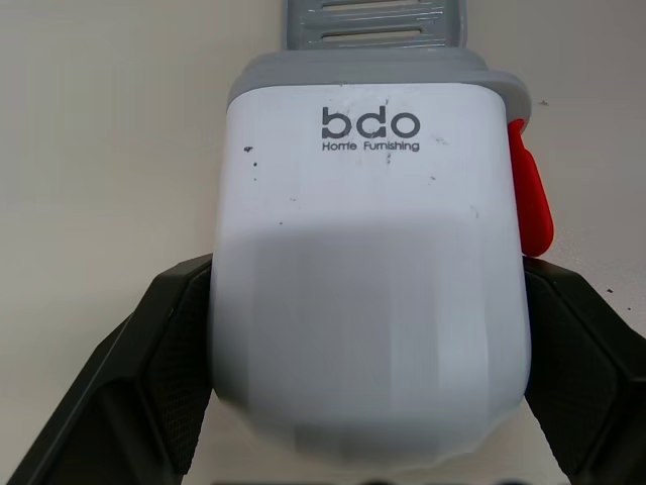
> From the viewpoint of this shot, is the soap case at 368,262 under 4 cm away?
No
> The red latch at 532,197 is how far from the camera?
9.0 cm
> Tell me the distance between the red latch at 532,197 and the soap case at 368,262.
4.6 cm
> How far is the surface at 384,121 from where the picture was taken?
7.9 cm
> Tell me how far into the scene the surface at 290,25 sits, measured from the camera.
11.5 cm
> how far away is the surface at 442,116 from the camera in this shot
7.9 cm
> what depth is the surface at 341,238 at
7.3 cm
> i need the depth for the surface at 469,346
6.8 cm
